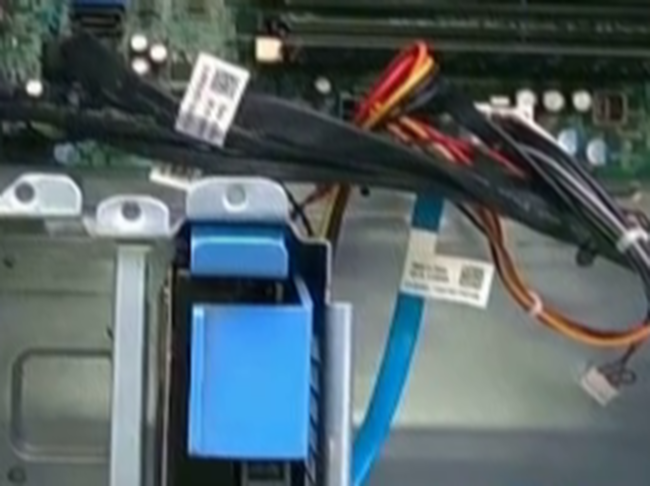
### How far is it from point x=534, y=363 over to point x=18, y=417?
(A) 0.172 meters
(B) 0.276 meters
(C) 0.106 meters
A

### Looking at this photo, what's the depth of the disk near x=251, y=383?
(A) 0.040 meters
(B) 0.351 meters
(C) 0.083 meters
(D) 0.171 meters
D

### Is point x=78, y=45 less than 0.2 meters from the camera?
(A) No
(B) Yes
A

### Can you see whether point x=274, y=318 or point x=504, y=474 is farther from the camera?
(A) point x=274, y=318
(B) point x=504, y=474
B

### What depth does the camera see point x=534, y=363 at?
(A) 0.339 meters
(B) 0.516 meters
A

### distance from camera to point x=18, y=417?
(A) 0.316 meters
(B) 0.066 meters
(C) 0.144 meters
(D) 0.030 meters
A

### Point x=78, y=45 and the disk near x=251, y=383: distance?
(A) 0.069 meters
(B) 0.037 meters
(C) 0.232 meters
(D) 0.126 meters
D

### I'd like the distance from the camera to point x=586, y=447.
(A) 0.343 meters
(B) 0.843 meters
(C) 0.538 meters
A

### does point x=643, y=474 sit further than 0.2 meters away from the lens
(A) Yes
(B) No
A

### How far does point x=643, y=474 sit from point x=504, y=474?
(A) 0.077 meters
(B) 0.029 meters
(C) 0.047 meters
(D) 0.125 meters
C

